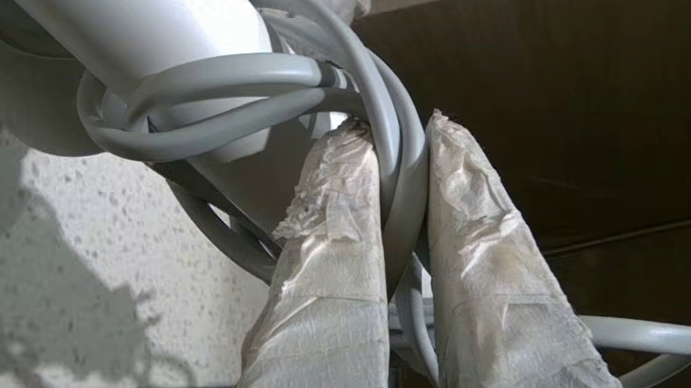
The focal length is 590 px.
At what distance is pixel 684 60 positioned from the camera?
0.49 metres

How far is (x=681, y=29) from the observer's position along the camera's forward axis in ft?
1.46

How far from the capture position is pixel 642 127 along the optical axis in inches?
24.42

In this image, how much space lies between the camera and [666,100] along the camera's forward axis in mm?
555

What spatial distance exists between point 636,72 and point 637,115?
96 mm

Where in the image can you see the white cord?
(400,171)

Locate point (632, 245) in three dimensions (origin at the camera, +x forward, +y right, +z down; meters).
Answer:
(1.034, 0.510, 0.091)

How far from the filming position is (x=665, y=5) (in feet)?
1.37

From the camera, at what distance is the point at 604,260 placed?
1.04 metres

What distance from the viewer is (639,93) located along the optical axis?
545 mm

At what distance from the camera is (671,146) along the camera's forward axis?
666mm

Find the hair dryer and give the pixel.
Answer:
[120,8]

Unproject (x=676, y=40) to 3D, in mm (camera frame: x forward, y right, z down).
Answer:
(461, 267, -124)
